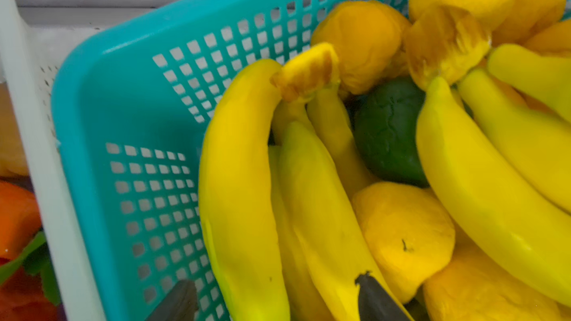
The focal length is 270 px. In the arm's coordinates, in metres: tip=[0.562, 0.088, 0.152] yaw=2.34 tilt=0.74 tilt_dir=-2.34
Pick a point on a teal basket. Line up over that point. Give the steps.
Teal basket: at (126, 121)
Where the gripper would land: (271, 276)
Offset right in the picture ≈ -0.087 m
Offset up in the picture ≈ 0.075 m
Picture right, in the arm's axes = (cos(yaw), sin(yaw)) = (cos(2.34), sin(2.34)) = (-0.696, 0.718)
Picture up, in the arm's axes = (-sin(yaw), cos(yaw)) = (-0.718, -0.696)
Move = offset right × picture right + offset up × picture up = -0.087 × (-0.696, 0.718) + 0.075 × (-0.718, -0.696) = (0.007, -0.115) m
Goal = tip + move = (0.562, 0.088) + (0.007, -0.115) = (0.569, -0.027) m
Distance to move = √(0.007² + (-0.115)²) = 0.115 m
Lined up before the move (within 0.02 m)? 0.115 ≥ 0.02, so no
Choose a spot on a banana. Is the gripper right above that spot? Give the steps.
Banana: at (243, 196)
Where the gripper would land: (271, 276)
Offset right in the picture ≈ -0.013 m
Offset up in the picture ≈ 0.032 m
Picture right, in the arm's axes = (cos(yaw), sin(yaw)) = (cos(2.34), sin(2.34)) = (-0.696, 0.718)
Picture up, in the arm's axes = (-sin(yaw), cos(yaw)) = (-0.718, -0.696)
Move = offset right × picture right + offset up × picture up = -0.013 × (-0.696, 0.718) + 0.032 × (-0.718, -0.696) = (-0.014, -0.032) m
Goal = tip + move = (0.562, 0.088) + (-0.014, -0.032) = (0.548, 0.056) m
Distance to move = √((-0.014)² + (-0.032)²) = 0.035 m
Lined up (within 0.02 m)? 0.035 ≥ 0.02, so no
